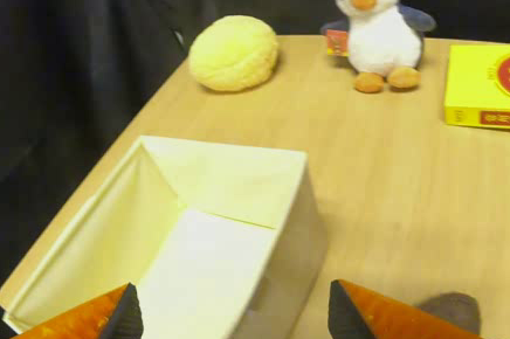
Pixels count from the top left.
Gust hitting the penguin plush at x=381, y=28 on its centre-facing side: would it move right or left in the photo?
right
Someone told to hand over the right one of the penguin plush at x=381, y=28 and the yellow ball-shaped plush at x=233, y=53, as seen in this photo, gives the penguin plush at x=381, y=28. Was that wrong?
no
